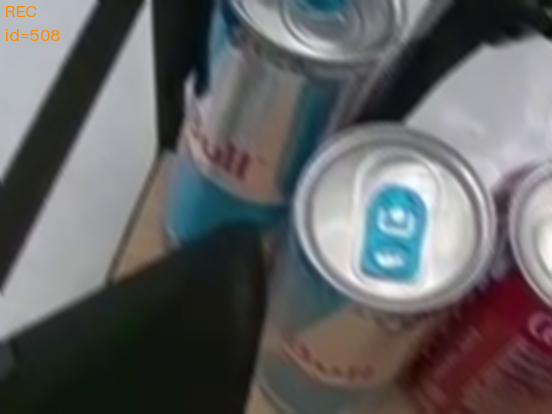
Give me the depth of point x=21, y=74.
about 0.45 meters
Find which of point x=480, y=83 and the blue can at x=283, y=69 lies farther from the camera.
point x=480, y=83
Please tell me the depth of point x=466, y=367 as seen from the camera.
about 0.29 meters
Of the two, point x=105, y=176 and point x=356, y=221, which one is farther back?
point x=105, y=176
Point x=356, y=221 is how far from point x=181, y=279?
about 0.14 meters
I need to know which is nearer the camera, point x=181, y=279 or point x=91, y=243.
point x=181, y=279
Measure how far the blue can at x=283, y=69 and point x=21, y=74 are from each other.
about 0.24 meters
